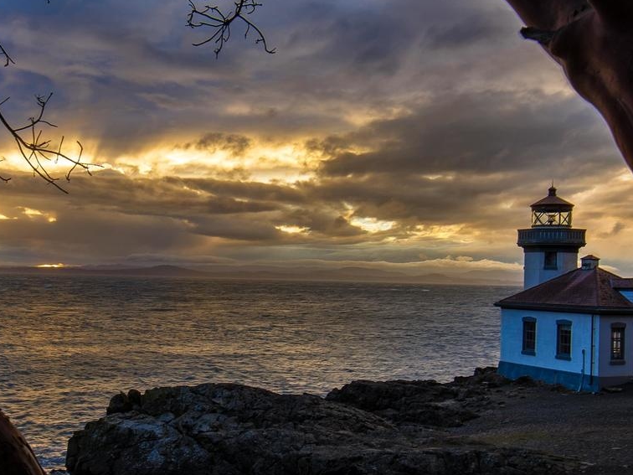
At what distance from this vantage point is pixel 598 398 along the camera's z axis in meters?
34.6

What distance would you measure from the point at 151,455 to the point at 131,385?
21630 mm

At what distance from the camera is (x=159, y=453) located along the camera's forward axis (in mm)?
19782

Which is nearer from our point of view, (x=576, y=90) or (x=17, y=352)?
(x=576, y=90)

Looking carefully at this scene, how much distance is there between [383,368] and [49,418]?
1163 inches

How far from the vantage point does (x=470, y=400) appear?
113ft

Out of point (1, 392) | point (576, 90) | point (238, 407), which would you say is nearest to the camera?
point (576, 90)

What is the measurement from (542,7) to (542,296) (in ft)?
129

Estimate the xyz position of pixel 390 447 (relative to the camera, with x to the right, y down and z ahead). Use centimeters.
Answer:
(192, 573, 2109)

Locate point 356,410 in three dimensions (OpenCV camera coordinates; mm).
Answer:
(1240, 5845, 26087)

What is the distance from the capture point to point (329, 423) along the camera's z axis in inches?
926

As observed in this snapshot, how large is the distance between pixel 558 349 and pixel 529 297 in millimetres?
3246

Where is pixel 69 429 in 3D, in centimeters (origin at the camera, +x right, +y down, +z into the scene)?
(-983, 763, 2924)

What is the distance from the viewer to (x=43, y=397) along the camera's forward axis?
118ft

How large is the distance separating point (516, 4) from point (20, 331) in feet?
250

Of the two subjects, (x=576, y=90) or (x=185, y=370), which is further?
(x=185, y=370)

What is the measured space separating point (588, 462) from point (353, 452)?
20.7 ft

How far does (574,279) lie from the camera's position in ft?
132

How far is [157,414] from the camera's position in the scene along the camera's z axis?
2397cm

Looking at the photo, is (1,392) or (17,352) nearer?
(1,392)

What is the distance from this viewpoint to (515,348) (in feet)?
137

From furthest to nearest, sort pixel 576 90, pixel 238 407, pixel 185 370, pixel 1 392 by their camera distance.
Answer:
1. pixel 185 370
2. pixel 1 392
3. pixel 238 407
4. pixel 576 90

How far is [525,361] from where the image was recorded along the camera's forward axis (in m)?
40.9
